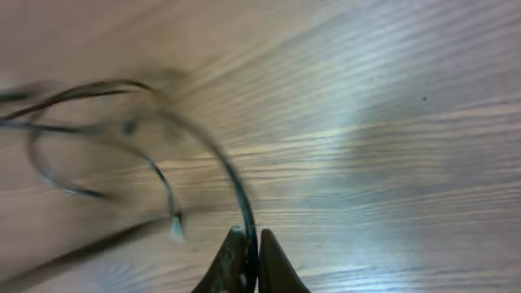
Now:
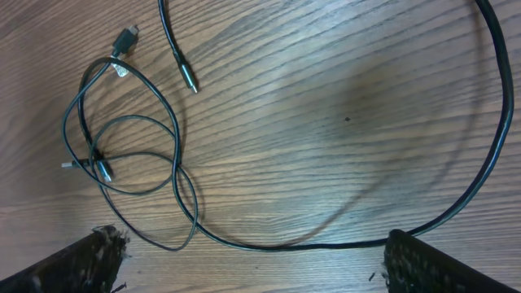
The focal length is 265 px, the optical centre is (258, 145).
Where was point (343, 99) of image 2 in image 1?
[420, 80]
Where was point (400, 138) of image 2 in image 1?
[474, 116]
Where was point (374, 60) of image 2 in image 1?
[452, 47]
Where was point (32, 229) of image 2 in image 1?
[95, 203]
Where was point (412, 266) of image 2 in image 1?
on the gripper
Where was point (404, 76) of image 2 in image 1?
[479, 60]
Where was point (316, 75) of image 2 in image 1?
[397, 59]
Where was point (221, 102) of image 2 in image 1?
[306, 82]
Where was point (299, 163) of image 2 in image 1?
[374, 138]
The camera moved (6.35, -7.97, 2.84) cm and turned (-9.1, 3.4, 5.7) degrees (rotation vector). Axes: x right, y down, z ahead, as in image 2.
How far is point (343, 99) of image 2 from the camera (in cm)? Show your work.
Same point in image 1: (420, 80)
Lens distortion: small
Without the rotation = (420, 80) rotated by (9.1, -3.4, -5.7) degrees = (398, 21)
Shift in y = 21 - 99 = -78 px
Pixels from centre = 21 - 145 = -124 px
Depth = (focal length * move down - pixels from centre * move ahead) / shift = (265 * (-7.97) - (-124) * 2.84) / (-78) = (-2112.05 - (-352.16)) / (-78) = -1759.89 / (-78) = 22.6 cm
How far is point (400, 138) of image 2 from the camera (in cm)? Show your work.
Same point in image 1: (474, 116)
Lens distortion: small
Without the rotation = (474, 116) rotated by (9.1, -3.4, -5.7) degrees = (450, 54)
Shift in y = 54 - 138 = -84 px
Pixels from centre = 54 - 145 = -91 px
Depth = (focal length * move down - pixels from centre * move ahead) / shift = (265 * (-7.97) - (-91) * 2.84) / (-84) = (-2112.05 - (-258.44)) / (-84) = -1853.61 / (-84) = 22.1 cm
